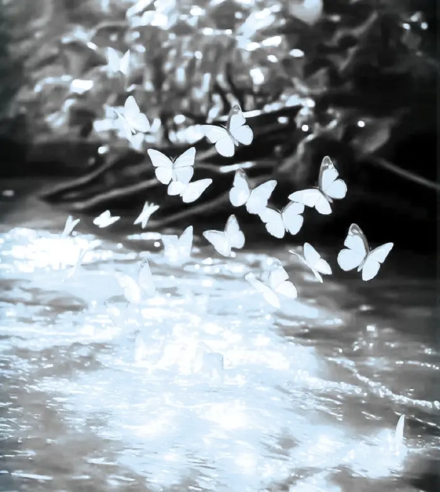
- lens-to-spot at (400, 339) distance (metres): 0.74
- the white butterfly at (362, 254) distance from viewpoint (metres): 0.76
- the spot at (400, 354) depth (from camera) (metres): 0.74
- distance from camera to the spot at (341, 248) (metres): 0.76
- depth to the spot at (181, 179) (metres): 0.77
